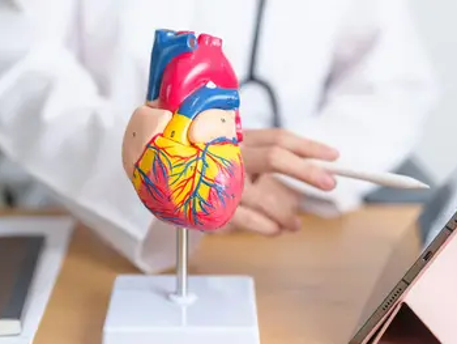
What gripper opening do I need for the human heart anatomy model? Roughly is fine.

0.08 m.

Longest side of the human heart anatomy model — how long? Roughly is fine.

0.13 m.

Test: the white stylus pen @ column 372, row 175 width greater than 0.02 m?

Nope.

